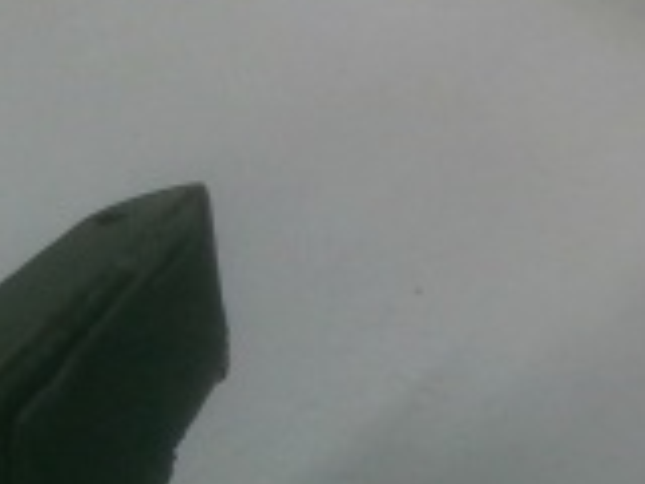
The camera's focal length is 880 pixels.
Point (518, 215) has a depth from the camera of 15.9 cm.
From the camera's viewpoint, the farther of point (66, 377) and point (215, 38) is point (215, 38).
Measured from the camera, point (14, 231) is 16.7 cm away.
Relative to the camera, point (167, 114) sits at a depth of 17.9 cm.
The direct distance between point (239, 417) and point (66, 377) works out to 7.4 cm.
The straight-line distance between point (167, 114) and point (518, 215) is 7.1 cm.
Point (239, 417) lies at roughly 14.4 cm from the camera.
A straight line from point (14, 231) to point (634, 171) would be 11.3 cm long.
